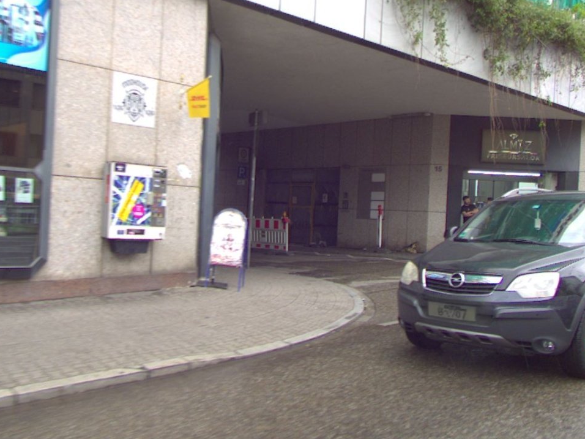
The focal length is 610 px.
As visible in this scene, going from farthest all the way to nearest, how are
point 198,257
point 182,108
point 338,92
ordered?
point 338,92, point 198,257, point 182,108

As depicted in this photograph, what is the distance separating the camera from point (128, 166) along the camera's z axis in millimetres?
8241

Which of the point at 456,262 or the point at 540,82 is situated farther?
the point at 540,82

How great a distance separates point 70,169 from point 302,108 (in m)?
12.9

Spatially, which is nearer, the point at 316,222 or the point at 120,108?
the point at 120,108

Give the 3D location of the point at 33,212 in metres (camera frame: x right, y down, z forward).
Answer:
(-3.32, -0.08, 7.44)

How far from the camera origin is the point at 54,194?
7779 millimetres

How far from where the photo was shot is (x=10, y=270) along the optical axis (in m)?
7.20

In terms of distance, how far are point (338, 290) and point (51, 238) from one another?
16.7 ft

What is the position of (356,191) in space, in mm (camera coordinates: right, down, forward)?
(2133, -916, 21517)

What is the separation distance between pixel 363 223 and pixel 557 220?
13803 millimetres

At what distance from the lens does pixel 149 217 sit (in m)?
8.49

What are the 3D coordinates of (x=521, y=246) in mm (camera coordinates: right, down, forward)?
(2168, 248, 6217)

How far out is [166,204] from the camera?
8671 mm

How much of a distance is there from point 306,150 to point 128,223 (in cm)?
1522

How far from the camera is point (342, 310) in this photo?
899cm

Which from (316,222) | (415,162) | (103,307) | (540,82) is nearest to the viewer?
(103,307)

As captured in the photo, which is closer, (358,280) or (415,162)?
(358,280)

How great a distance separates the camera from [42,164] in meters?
7.46

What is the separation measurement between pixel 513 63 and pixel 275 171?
1075cm

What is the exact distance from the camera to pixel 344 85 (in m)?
16.5

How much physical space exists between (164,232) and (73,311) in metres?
2.02

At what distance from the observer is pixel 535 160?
19992 mm
